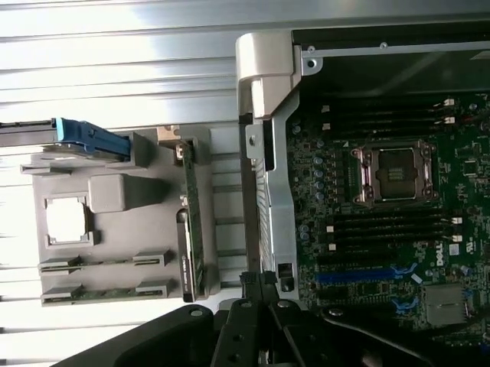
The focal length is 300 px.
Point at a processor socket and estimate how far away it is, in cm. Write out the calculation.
Pixel: (395, 170)
Edges: (360, 175), (431, 171)
Apparent span = √((431 - 360)² + (175 - 171)²) = 71 px
Real span ≈ 8.5 cm
Distance from the camera = focal length × real span / apparent span = 300 × 8.5 / 71 = 35.9 cm
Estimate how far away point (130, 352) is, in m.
0.08
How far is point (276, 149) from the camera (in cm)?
22.0
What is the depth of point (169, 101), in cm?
37.1
